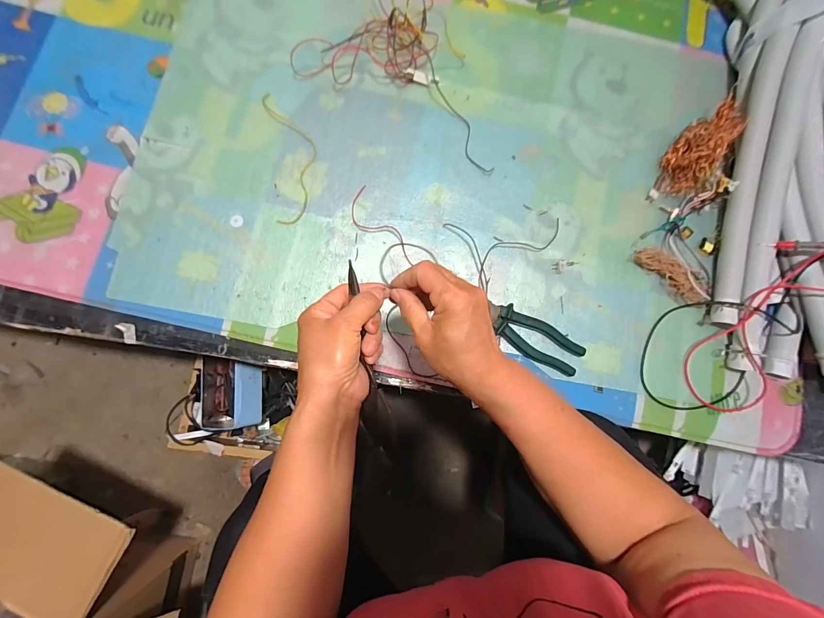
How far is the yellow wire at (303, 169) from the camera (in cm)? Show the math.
Opposite edges: (268, 92), (286, 225)
Physical size: about 20.8 cm
Size in the image = sqrt((286 - 268)^2 + (225 - 92)^2) = 134 px
Focal length: about 360 px
Distance = focal length * physical size / size in the image = 360 * 20.8 / 134 = 55.9 cm
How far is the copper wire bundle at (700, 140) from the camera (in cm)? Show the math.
Opposite edges: (729, 95), (675, 196)
Physical size: about 17.6 cm
Size in the image = sqrt((729 - 675)^2 + (196 - 95)^2) = 115 px
Distance = focal length * physical size / size in the image = 360 * 17.6 / 115 = 55.1 cm
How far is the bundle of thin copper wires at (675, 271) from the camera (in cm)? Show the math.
Opposite edges: (640, 248), (707, 300)
Physical size: about 12.7 cm
Size in the image = sqrt((707 - 640)^2 + (300 - 248)^2) = 85 px
Distance = focal length * physical size / size in the image = 360 * 12.7 / 85 = 53.8 cm
